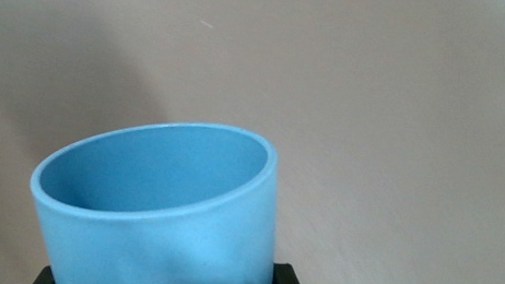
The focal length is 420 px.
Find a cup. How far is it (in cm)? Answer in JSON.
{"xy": [156, 212], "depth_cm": 11.2}
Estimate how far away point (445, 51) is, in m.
0.33
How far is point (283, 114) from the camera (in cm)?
32.8
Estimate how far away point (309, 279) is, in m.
0.33
